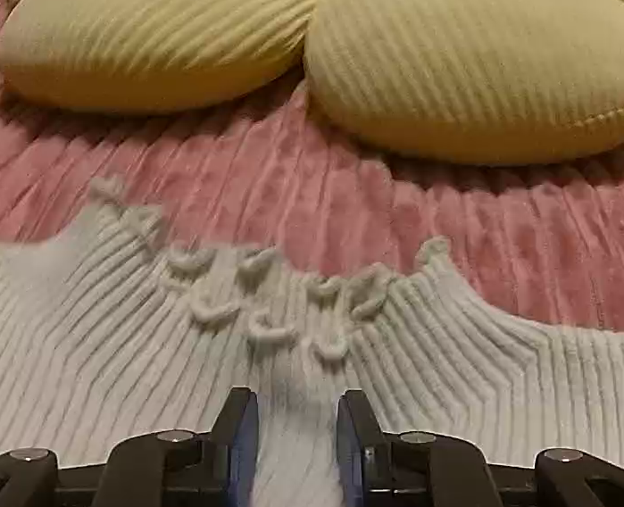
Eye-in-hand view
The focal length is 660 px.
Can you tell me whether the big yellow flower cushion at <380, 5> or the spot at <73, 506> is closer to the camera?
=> spot at <73, 506>
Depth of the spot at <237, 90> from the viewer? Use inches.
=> 10.6
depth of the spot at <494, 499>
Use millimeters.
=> 79
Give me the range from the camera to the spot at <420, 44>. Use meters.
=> 0.228
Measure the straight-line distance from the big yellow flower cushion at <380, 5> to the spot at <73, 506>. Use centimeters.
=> 21.6
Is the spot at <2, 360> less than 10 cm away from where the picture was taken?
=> No.
